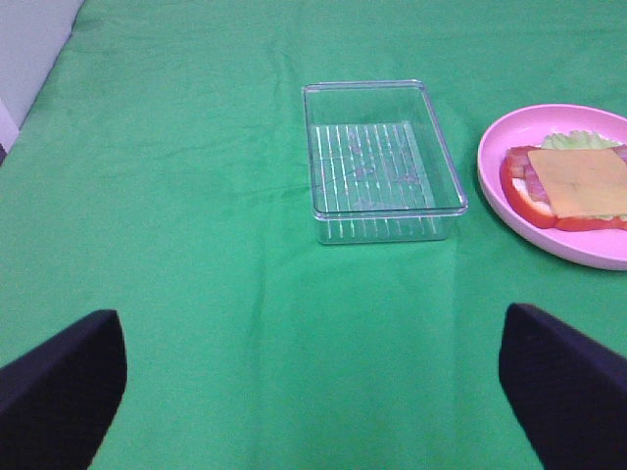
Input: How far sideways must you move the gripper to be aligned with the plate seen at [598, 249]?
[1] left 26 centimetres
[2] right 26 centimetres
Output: 2
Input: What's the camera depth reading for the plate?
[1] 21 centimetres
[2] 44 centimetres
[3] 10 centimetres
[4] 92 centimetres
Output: 2
